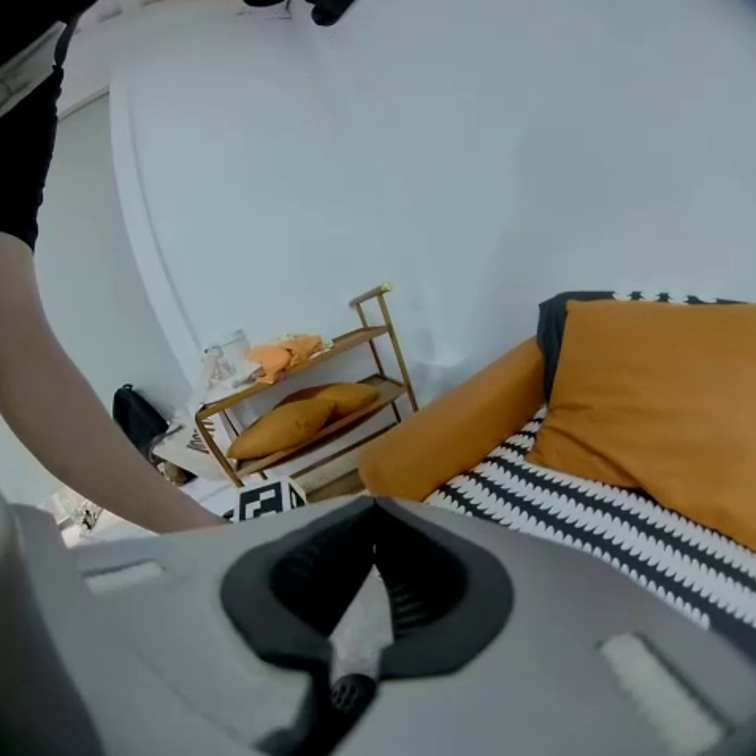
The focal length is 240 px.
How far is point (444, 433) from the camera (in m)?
0.457
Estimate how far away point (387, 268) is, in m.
1.086
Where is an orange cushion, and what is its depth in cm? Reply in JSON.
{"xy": [292, 423], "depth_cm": 65.0}
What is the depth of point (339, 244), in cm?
96.7
